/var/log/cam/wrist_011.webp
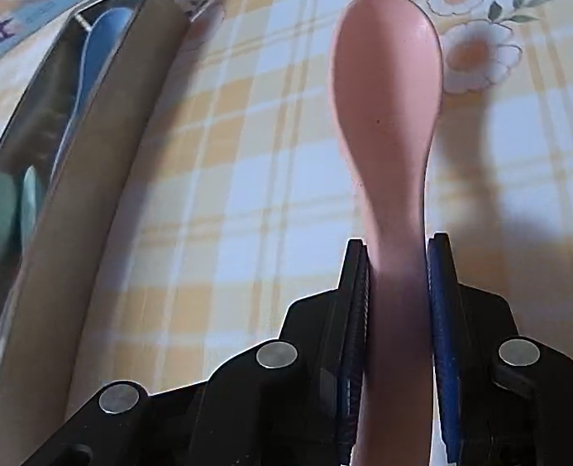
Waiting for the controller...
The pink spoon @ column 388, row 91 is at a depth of 13.7 centimeters.
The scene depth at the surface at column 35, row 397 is 19.0 centimeters.
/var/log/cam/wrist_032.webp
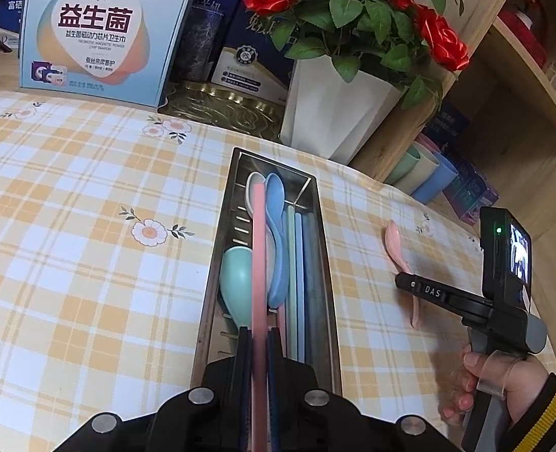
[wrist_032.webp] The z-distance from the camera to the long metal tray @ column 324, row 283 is 24.1 centimeters.
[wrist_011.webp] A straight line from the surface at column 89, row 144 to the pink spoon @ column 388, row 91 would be 15.2 centimeters long.
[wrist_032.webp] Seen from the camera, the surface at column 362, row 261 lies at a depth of 34.9 centimeters.
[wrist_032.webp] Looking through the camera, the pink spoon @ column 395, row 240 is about 38.3 centimeters away.
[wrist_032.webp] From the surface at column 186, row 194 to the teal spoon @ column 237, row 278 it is 11.9 centimeters.
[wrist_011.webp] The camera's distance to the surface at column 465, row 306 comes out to 9.1 centimeters.
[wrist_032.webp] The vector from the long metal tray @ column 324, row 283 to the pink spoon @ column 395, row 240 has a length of 18.5 centimeters.
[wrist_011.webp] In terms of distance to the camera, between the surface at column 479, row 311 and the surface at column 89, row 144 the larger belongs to the surface at column 89, row 144.
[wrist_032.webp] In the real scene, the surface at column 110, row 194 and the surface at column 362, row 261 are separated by 27.5 centimeters, point to point.
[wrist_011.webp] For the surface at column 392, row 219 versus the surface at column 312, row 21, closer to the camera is the surface at column 392, row 219.
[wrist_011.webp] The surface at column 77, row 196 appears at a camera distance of 22.0 centimeters.
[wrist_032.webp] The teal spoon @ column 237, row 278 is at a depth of 23.0 centimeters.
